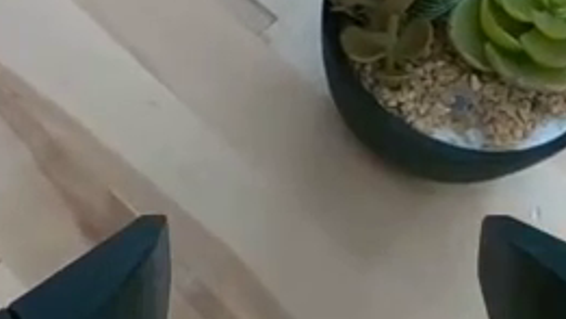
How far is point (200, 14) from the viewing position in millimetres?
296

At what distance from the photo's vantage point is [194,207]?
0.262 metres

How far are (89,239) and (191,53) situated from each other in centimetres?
8.6

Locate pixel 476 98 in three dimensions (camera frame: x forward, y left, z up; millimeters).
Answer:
(225, -62, 20)

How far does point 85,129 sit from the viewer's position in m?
0.269

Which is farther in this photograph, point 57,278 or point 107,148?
point 107,148

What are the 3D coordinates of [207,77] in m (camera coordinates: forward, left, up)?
(0.284, 0.031, 0.034)

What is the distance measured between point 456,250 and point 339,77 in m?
0.084

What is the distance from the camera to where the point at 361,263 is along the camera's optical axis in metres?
0.262

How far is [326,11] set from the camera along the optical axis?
231mm

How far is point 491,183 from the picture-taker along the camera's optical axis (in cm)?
28.1

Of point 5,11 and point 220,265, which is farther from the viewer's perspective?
point 5,11

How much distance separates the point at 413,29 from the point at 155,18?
0.121 meters

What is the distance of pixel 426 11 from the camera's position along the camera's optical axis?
214 mm

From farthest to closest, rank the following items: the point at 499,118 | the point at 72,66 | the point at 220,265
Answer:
the point at 72,66, the point at 220,265, the point at 499,118

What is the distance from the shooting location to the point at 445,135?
0.223 meters

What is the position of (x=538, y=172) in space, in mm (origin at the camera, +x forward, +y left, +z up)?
(285, -103, -5)

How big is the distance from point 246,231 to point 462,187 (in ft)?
0.287

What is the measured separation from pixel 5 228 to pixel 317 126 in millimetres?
122

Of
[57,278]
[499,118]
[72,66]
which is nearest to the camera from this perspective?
[57,278]

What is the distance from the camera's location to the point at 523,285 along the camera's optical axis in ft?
0.305

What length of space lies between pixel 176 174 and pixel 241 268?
4.3 cm
